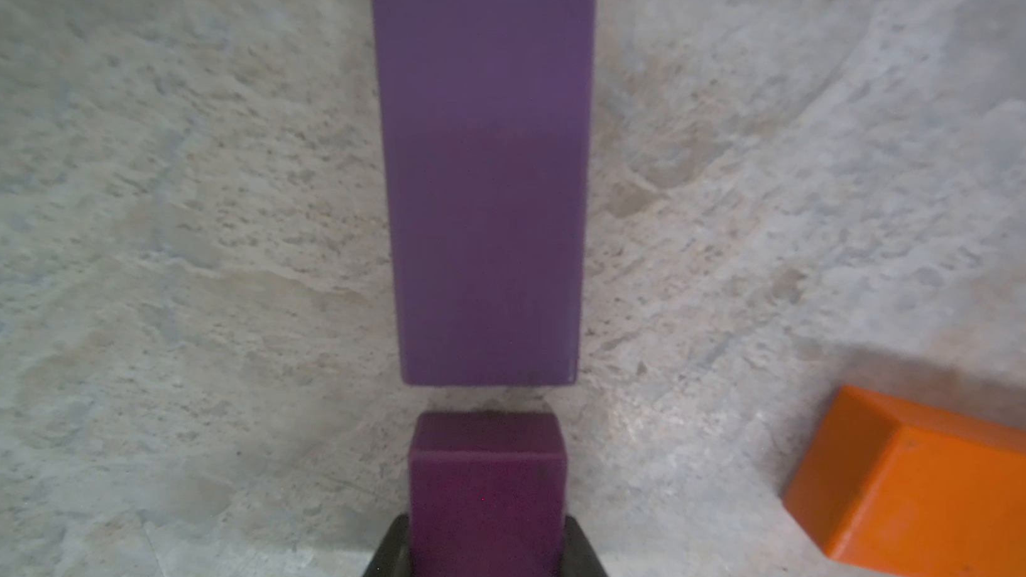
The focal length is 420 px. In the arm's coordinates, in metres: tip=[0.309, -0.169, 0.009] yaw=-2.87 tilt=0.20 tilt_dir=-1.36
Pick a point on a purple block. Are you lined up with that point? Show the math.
Purple block: pixel (488, 461)
Going straight down, the gripper lands at: (490, 532)
Offset right in the picture ≈ -0.001 m
Offset up in the picture ≈ 0.027 m
Picture right, in the arm's axes = (cos(yaw), sin(yaw)) = (cos(-2.87), sin(-2.87)) = (-0.963, -0.268)
Picture up, in the arm's axes = (-sin(yaw), cos(yaw)) = (0.268, -0.963)
Move = offset right * picture right + offset up * picture up = -0.001 * (-0.963, -0.268) + 0.027 * (0.268, -0.963) = (0.008, -0.026) m
Target = tip + move = (0.309, -0.169) + (0.008, -0.026) = (0.317, -0.195) m
Distance to move = sqrt(0.008^2 + (-0.026)^2) = 0.027 m
Lined up (within 0.02 m)? 0.027 >= 0.02, so no
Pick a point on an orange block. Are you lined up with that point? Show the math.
Orange block: pixel (932, 495)
Going straight down, the gripper lands at: (490, 532)
Offset right in the picture ≈ 0.079 m
Offset up in the picture ≈ 0.022 m
Picture right, in the arm's axes = (cos(yaw), sin(yaw)) = (cos(-2.87), sin(-2.87)) = (-0.963, -0.268)
Picture up, in the arm's axes = (-sin(yaw), cos(yaw)) = (0.268, -0.963)
Move = offset right * picture right + offset up * picture up = 0.079 * (-0.963, -0.268) + 0.022 * (0.268, -0.963) = (-0.070, -0.042) m
Target = tip + move = (0.309, -0.169) + (-0.070, -0.042) = (0.239, -0.211) m
Distance to move = sqrt((-0.070)^2 + (-0.042)^2) = 0.082 m
Lined up (within 0.02 m)? 0.082 >= 0.02, so no
